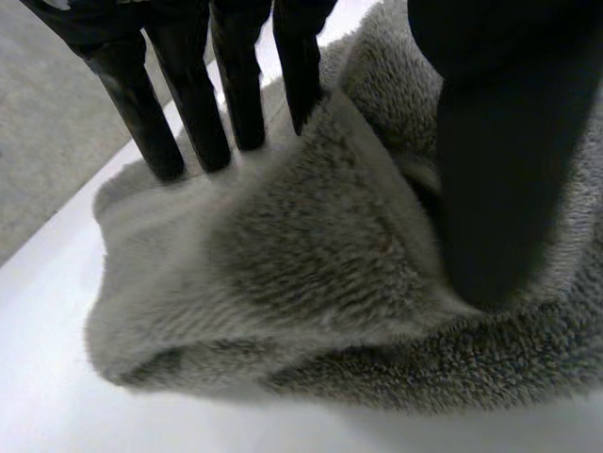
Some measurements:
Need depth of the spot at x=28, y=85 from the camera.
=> Around 0.486 m.
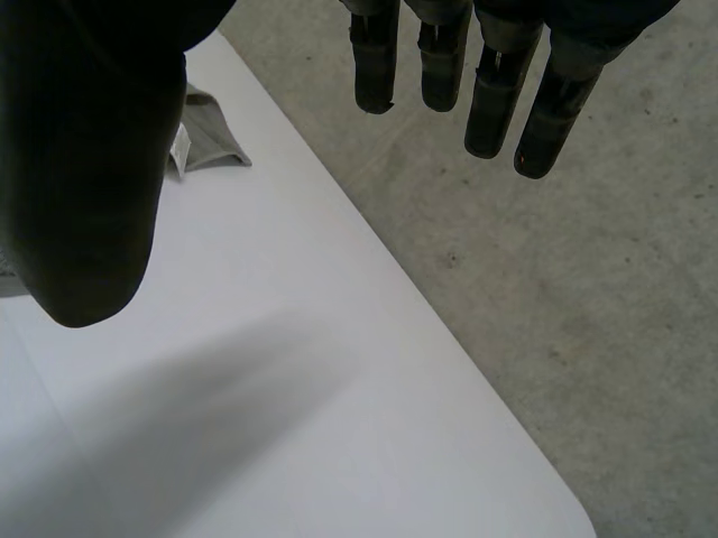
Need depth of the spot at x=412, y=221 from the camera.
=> Around 0.710 m.
